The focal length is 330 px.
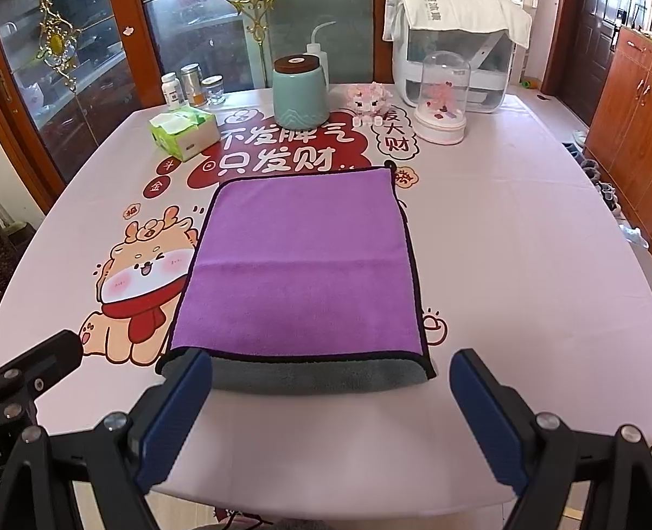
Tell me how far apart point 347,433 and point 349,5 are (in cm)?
87.9

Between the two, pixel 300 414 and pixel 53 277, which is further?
pixel 53 277

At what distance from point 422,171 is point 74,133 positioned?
1378 mm

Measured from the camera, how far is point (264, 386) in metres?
0.319

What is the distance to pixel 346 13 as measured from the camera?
65.8cm

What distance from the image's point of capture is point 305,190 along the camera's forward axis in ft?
1.648

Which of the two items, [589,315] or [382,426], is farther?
[589,315]

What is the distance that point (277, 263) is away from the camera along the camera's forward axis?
418 mm

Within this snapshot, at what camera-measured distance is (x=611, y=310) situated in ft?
1.110

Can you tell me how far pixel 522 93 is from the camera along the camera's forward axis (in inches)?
95.31

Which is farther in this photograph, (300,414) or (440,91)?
(440,91)

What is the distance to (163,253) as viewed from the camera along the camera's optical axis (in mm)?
448

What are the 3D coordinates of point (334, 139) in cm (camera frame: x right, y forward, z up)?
(1.6, 59.7, 23.7)

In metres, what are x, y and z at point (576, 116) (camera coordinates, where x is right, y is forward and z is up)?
(2.281, 2.159, 1.348)

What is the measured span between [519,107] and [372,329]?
73.8cm

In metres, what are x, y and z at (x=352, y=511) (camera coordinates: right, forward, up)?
(0.023, 0.244, -0.228)

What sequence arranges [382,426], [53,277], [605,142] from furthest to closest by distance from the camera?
[605,142], [53,277], [382,426]

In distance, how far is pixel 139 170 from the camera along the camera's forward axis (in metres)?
0.598

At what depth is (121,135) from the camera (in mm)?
718

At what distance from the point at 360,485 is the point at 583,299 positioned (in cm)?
36.9

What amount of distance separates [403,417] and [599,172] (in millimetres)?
2246

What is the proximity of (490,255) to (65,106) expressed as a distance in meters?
1.494

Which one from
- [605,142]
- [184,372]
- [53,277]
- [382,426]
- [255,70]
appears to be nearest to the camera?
[184,372]
